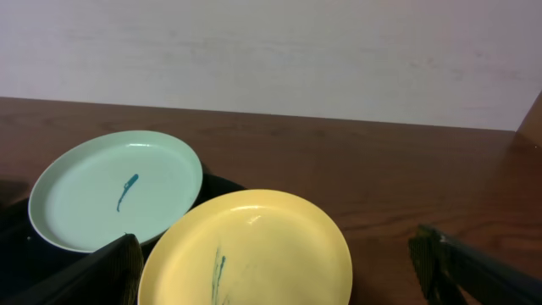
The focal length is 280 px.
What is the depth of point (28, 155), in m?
0.42
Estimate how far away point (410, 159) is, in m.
0.48
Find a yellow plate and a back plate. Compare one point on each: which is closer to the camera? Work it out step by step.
Yellow plate: pixel (255, 249), depth ≈ 27.2 cm
Back plate: pixel (114, 191), depth ≈ 32.7 cm
Compare the depths: 27.2 < 32.7
Closer: yellow plate
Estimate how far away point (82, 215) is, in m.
0.30
